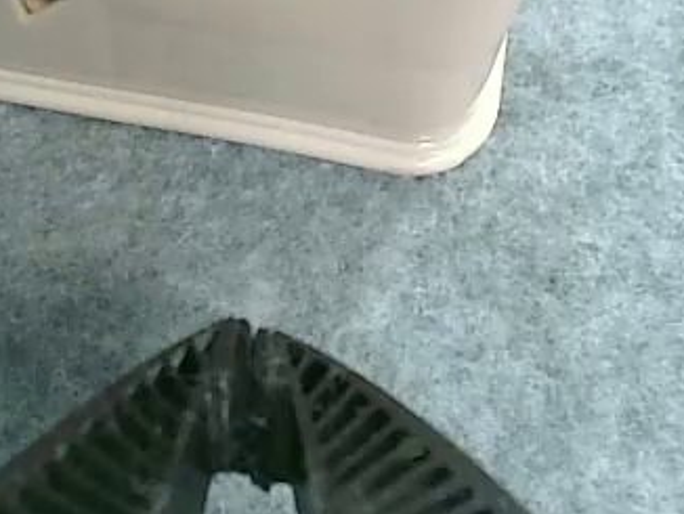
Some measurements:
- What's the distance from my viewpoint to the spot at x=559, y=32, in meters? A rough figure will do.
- About 0.20m
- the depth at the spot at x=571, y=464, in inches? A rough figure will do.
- About 7in
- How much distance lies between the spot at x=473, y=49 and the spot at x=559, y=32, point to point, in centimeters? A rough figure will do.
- About 6cm
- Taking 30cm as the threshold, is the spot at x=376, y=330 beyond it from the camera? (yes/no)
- No
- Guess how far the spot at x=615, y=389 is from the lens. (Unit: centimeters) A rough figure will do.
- About 17cm
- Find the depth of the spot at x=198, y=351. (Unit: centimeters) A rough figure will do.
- About 12cm
